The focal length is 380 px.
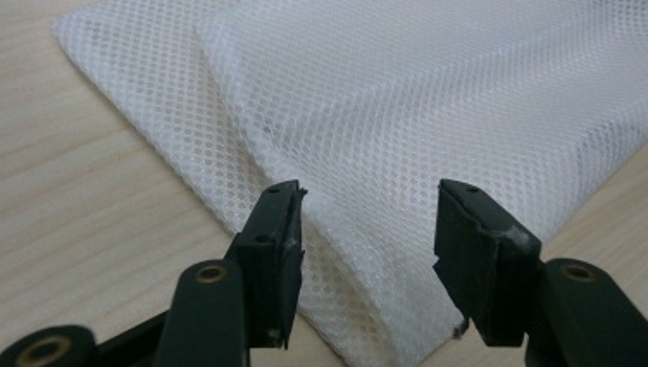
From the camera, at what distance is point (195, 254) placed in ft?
0.461

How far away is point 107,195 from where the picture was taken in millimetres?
146

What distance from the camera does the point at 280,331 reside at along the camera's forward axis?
75 mm

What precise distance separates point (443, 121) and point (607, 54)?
0.415 feet

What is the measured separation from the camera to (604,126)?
18.6 cm

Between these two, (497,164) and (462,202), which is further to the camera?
(497,164)

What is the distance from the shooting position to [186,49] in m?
0.176

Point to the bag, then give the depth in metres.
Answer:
(457, 87), 0.189 metres

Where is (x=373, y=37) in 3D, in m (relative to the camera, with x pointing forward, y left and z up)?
(0.192, -0.026, 0.076)

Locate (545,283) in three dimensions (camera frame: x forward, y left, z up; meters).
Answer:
(0.066, -0.040, -0.018)

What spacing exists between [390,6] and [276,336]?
18.7 centimetres

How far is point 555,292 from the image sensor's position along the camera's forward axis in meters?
0.062

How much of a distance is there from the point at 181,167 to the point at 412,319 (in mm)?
105

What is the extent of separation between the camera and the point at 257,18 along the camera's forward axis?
18.5 cm

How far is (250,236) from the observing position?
0.074 metres

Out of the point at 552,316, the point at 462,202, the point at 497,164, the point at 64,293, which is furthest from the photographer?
the point at 497,164

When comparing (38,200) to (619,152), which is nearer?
(38,200)

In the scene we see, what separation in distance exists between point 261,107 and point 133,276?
0.083 metres
